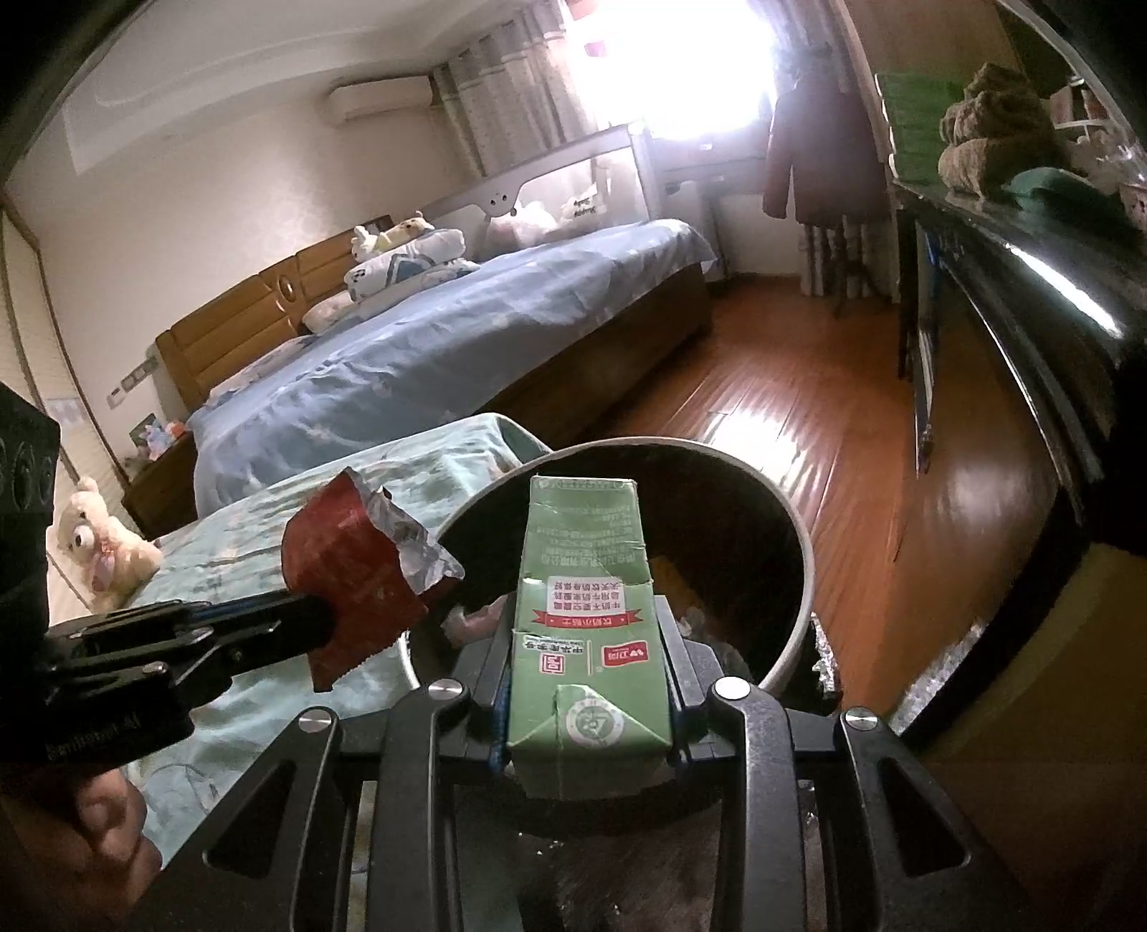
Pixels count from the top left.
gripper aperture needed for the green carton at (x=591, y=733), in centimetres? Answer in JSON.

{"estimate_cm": 3.1}

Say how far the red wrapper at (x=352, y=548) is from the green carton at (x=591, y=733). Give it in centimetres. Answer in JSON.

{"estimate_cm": 8.8}

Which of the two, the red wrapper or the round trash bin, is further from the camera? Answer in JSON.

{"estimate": "round trash bin"}

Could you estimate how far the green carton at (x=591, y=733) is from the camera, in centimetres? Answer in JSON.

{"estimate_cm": 7.2}

